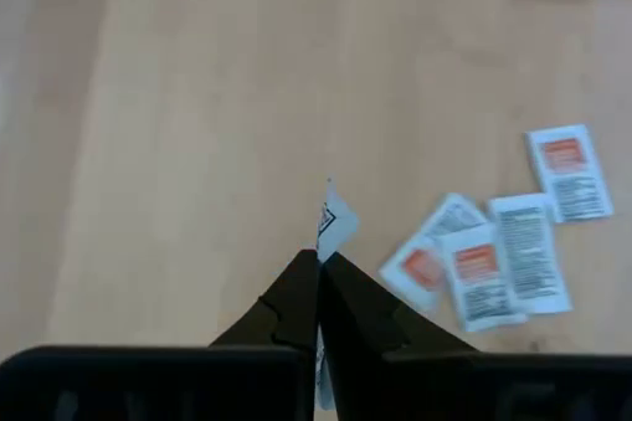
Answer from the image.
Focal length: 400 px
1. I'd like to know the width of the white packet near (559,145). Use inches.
1.4in
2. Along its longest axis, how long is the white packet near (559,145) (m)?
0.053m
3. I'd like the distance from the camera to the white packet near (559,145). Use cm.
22.4cm
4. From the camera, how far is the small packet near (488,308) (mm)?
214mm
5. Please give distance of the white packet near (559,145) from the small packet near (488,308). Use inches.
3.9in
